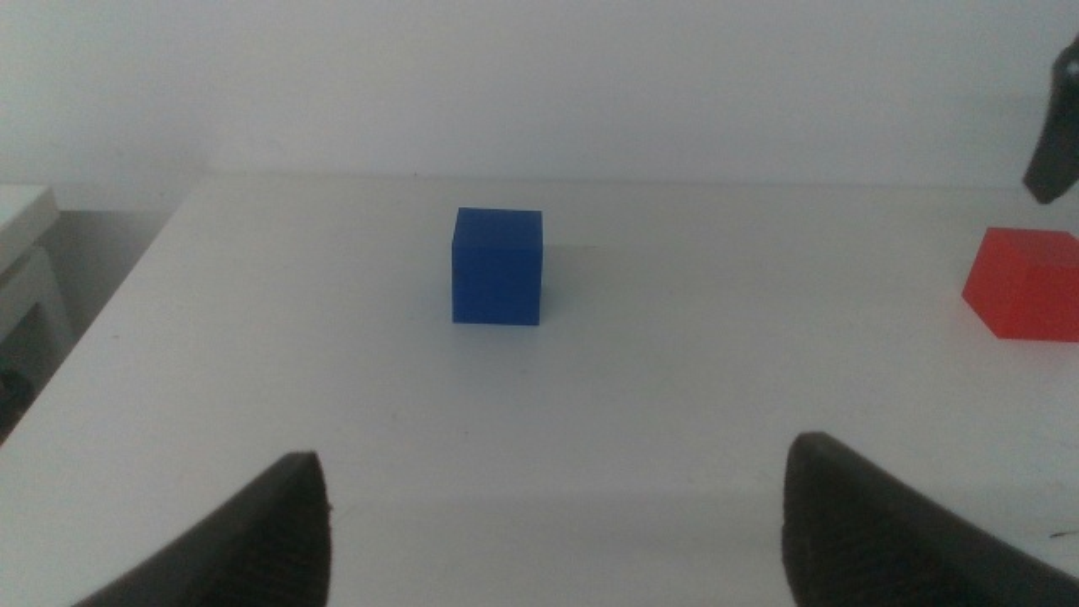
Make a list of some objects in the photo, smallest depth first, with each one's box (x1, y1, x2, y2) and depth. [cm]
- blue cube: [452, 207, 543, 325]; 41.0 cm
- red cube: [963, 228, 1079, 342]; 43.3 cm

